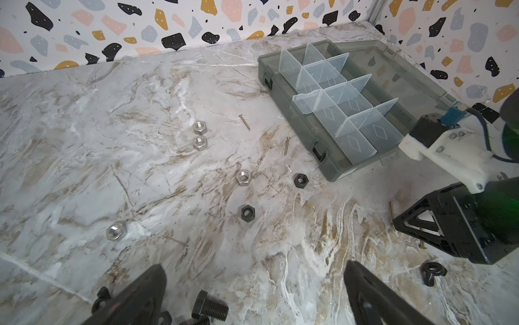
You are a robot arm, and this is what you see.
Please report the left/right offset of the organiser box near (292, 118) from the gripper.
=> Right 7.5 centimetres.
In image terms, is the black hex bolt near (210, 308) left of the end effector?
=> Yes.
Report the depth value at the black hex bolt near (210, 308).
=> ~21.5 centimetres.
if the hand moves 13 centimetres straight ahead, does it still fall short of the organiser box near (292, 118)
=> Yes.
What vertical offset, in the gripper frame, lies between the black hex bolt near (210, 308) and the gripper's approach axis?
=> Down 14.3 centimetres.
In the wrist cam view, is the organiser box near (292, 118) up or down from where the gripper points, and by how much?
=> Up 1.4 centimetres.
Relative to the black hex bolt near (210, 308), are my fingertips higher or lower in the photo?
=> Higher.
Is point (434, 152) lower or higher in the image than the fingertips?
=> Higher.
